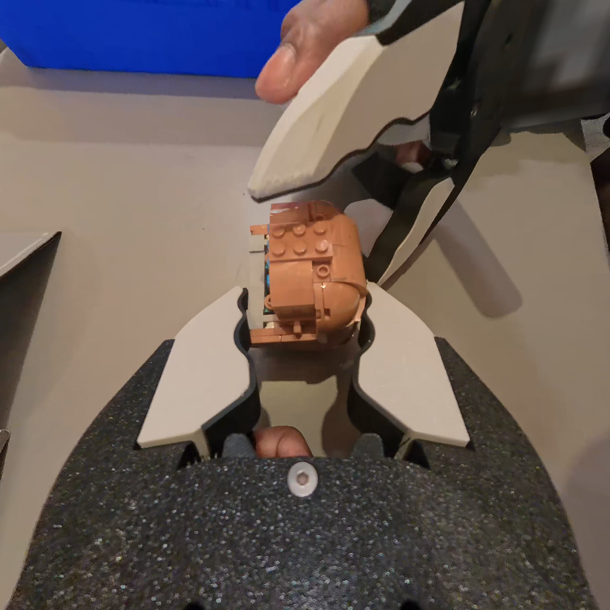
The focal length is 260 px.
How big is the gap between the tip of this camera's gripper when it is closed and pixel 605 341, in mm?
228

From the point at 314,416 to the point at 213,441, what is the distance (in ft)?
0.33

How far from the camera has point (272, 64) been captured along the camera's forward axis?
0.09 metres

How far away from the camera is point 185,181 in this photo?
20.6cm

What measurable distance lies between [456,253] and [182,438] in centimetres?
21.9

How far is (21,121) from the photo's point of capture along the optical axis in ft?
0.70

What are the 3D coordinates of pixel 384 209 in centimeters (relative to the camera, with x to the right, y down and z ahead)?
(6.6, -7.9, 21.2)

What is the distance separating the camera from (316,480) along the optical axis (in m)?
0.05

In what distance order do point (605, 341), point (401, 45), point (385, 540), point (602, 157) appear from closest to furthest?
point (385, 540)
point (401, 45)
point (605, 341)
point (602, 157)

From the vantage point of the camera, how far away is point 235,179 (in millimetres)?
211

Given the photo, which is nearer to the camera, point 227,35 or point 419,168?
point 419,168

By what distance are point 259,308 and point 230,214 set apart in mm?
115

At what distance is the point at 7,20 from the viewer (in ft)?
0.66

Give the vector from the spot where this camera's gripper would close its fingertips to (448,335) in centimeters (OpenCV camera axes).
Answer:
(10.1, 3.1, 3.6)

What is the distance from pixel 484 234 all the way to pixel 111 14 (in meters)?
0.34

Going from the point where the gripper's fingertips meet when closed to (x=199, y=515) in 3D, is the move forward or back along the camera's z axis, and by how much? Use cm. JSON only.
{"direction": "back", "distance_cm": 9.9}

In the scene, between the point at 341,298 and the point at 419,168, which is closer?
the point at 341,298

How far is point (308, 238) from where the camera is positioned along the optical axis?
0.10 metres

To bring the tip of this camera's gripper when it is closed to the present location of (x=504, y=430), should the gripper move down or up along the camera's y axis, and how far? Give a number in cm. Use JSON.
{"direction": "down", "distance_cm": 4.0}

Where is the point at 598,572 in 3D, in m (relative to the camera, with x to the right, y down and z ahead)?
(0.161, 0.147, 0.140)

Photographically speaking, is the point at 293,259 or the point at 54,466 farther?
the point at 54,466

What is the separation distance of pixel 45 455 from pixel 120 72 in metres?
0.32

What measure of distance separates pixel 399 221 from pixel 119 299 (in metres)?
0.19

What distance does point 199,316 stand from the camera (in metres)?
0.10

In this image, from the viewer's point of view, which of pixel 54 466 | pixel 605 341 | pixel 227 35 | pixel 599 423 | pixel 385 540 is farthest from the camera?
pixel 227 35

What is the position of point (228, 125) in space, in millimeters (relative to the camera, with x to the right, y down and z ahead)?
(-69, -162, 230)

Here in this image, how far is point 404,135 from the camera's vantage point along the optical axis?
130 mm
